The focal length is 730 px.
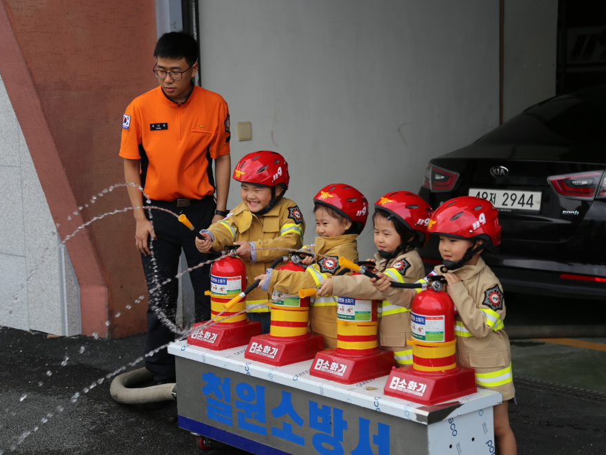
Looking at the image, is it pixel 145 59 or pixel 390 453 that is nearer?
pixel 390 453

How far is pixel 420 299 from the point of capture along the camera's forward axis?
9.53 ft

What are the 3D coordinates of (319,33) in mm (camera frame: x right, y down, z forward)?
(144, -1710, 6430)

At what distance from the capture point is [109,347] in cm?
547

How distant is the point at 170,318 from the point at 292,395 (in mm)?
1552

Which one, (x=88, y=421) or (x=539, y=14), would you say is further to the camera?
(x=539, y=14)

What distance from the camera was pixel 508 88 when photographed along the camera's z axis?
893cm

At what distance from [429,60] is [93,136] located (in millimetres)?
3797

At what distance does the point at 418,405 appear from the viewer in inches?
108

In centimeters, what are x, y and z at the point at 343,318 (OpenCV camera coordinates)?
(18, 40, 319)

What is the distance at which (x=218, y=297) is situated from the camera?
3.67m

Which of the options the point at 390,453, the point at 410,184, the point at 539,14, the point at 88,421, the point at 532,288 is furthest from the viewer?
the point at 539,14

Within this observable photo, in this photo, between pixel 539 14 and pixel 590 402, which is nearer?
pixel 590 402

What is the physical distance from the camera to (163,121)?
4286mm

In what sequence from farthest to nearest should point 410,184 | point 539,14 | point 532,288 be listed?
point 539,14 → point 410,184 → point 532,288

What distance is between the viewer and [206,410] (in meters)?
3.60

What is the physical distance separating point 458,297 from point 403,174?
4.57 meters

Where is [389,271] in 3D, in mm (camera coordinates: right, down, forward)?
(377, 190, 3185)

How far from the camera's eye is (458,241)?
10.2 ft

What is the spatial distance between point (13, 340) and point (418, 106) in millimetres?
4477

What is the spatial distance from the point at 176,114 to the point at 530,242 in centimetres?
251

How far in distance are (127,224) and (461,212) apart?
3222 millimetres

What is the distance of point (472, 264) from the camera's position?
314 centimetres
